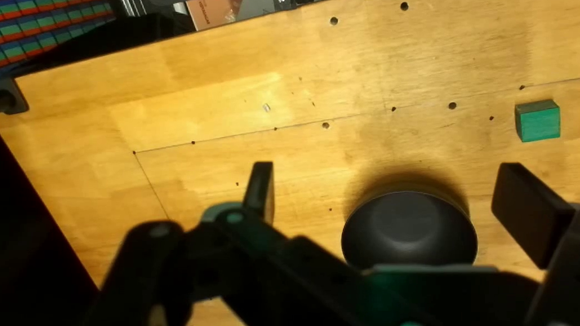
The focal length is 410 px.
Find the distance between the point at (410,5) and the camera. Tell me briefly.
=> The range from the camera to the point at (410,5) is 45.9 cm.
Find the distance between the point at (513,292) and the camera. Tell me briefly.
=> The range from the camera to the point at (513,292) is 8.6 cm.
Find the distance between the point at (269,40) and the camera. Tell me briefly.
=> The range from the camera to the point at (269,40) is 51.5 cm.
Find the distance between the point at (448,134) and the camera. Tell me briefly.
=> The range from the camera to the point at (448,134) is 50.7 cm.
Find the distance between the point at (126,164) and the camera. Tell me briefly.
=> The range from the camera to the point at (126,164) is 66.1 cm.
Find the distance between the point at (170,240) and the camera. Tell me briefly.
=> The range from the camera to the point at (170,240) is 10.4 cm.
